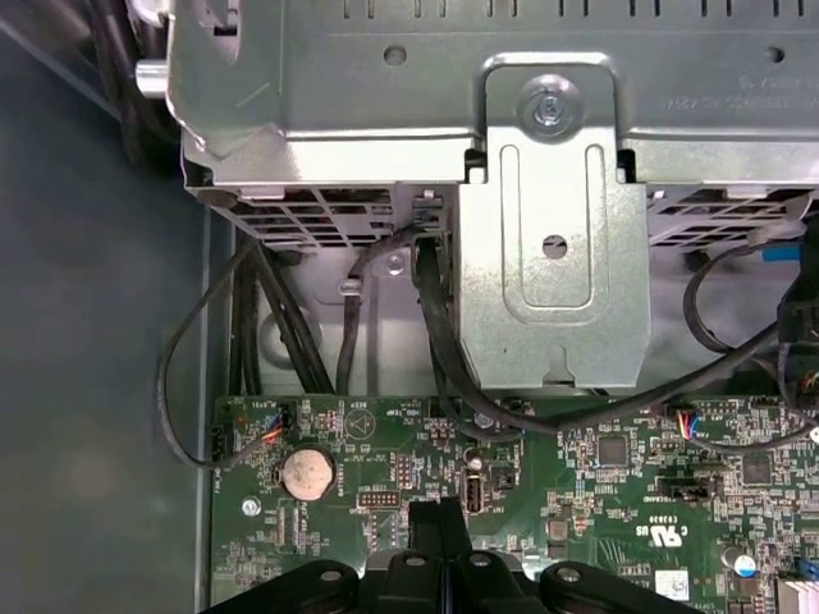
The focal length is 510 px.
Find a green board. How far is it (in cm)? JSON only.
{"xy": [584, 495], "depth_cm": 20.3}
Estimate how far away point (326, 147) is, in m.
0.134
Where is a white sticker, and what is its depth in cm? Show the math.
Position in the image: (672, 581)
Endpoints: (655, 585), (687, 585)
Size in the image = 687 - 655 = 32 px
Physical size: about 1.3 cm
Depth = focal length * physical size / size in the image = 510 * 1.3 / 32 = 20.7 cm
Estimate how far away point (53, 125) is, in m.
0.121
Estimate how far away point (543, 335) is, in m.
0.127
